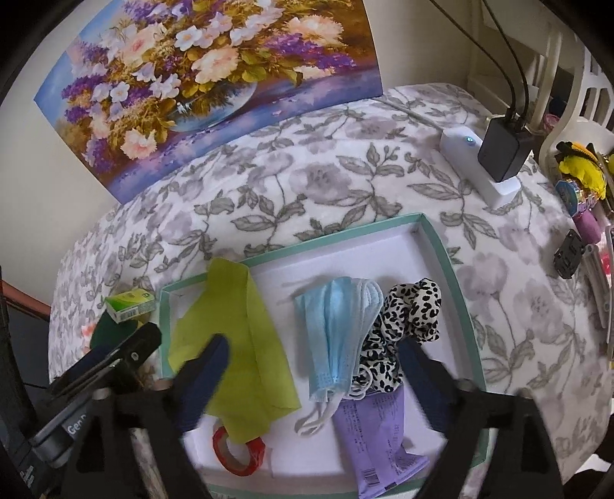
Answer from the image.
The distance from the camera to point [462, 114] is 264 millimeters.
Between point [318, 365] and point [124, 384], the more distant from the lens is point [318, 365].
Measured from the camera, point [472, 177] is 213 millimeters away.
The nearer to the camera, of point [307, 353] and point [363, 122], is point [307, 353].
